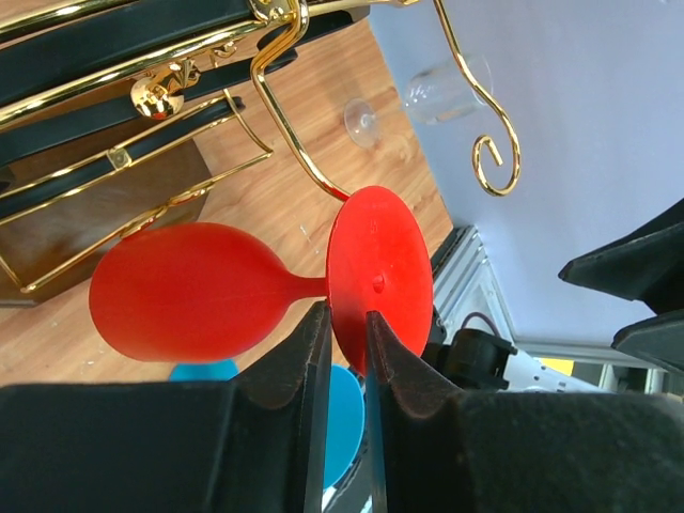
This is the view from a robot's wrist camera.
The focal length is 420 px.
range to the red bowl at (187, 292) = 20 cm.
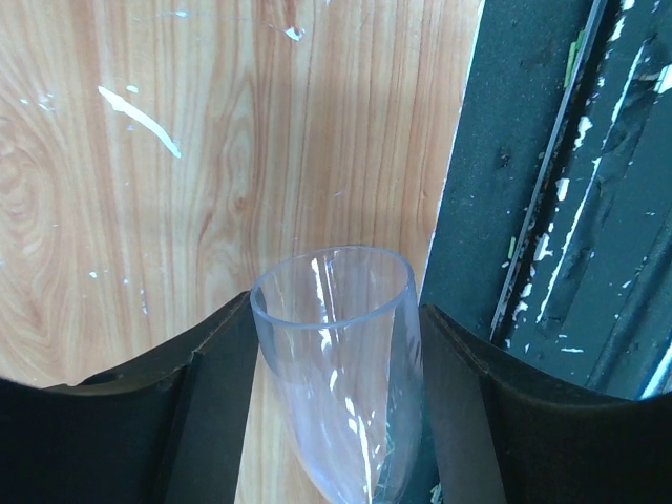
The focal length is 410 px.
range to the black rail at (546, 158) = 15 cm.
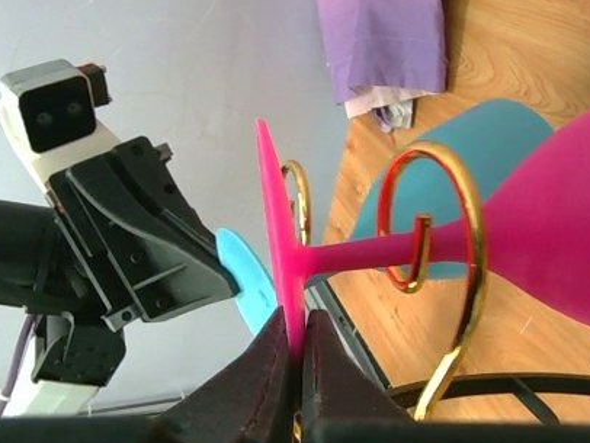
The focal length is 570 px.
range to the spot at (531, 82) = 45 cm.
